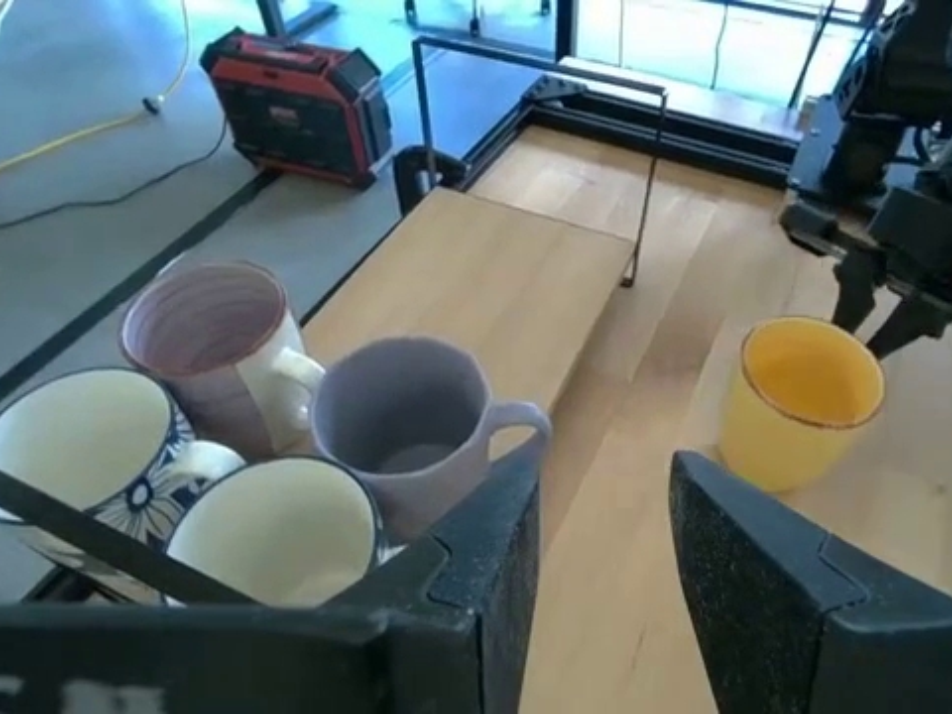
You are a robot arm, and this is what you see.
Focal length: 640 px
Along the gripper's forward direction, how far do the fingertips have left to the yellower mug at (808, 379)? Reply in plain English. Along the tool axis, the yellower mug at (808, 379) sits beyond the tool tip by 30.3 centimeters.
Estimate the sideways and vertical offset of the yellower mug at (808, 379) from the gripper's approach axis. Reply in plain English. The alignment correction needed for the yellower mug at (808, 379) in the tool frame is 16.6 centimeters right and 10.1 centimeters down.
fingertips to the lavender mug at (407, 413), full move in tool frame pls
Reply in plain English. The hand-frame displacement from the fingertips to the lavender mug at (407, 413) is 8.6 centimeters left, 9.2 centimeters down and 22.8 centimeters forward.
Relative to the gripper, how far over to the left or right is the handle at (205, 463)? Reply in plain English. The horizontal offset in the image from the tool tip to the handle at (205, 463) is 16.4 centimeters left.
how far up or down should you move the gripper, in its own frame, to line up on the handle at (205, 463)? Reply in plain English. The up/down offset of the handle at (205, 463) from the tool axis, in the tool frame, is 8.6 centimeters down.
